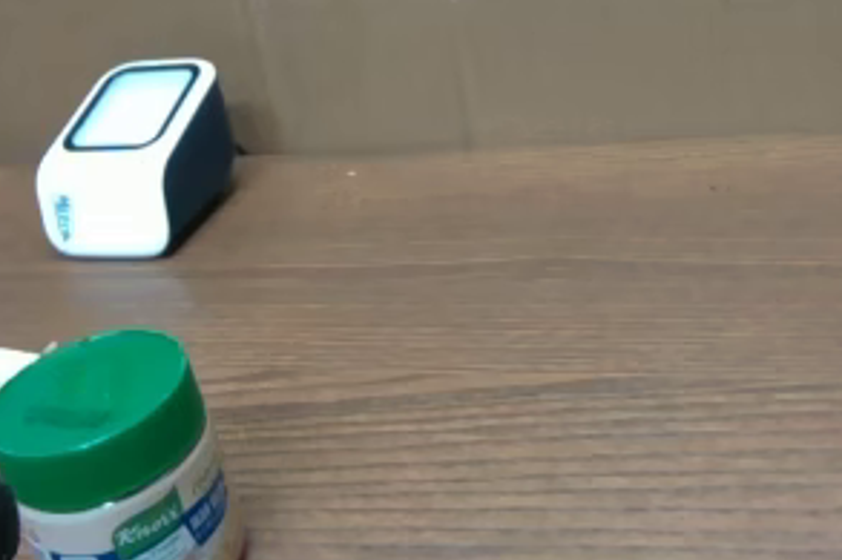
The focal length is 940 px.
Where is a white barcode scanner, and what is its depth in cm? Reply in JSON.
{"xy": [133, 179], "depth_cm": 55.6}
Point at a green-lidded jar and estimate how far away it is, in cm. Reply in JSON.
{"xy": [93, 420], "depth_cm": 29.1}
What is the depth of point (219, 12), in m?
0.670
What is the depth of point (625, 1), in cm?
60.3
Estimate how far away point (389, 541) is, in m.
0.340
